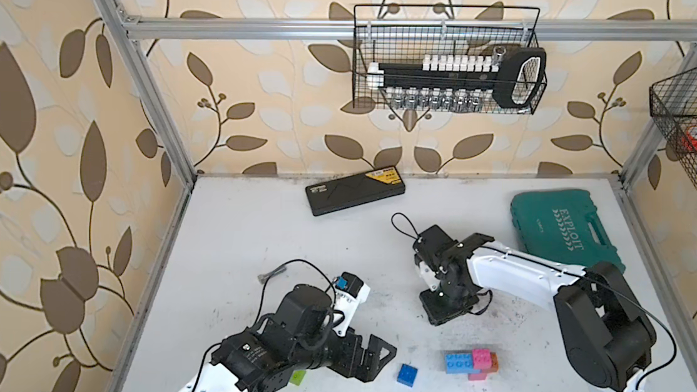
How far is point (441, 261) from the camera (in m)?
0.755
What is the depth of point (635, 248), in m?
1.085
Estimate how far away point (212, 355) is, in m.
0.553
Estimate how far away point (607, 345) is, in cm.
53.3
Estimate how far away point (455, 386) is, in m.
0.882
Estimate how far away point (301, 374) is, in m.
0.884
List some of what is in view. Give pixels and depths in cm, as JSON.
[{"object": "dark blue lego brick", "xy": [407, 374], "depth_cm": 88.0}, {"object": "green plastic tool case", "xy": [566, 225], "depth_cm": 105.8}, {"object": "black yellow tool case", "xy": [341, 193], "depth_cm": 117.0}]
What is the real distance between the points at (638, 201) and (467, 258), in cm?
79.2
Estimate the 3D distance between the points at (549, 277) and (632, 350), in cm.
12.3
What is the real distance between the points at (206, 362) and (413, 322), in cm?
51.6
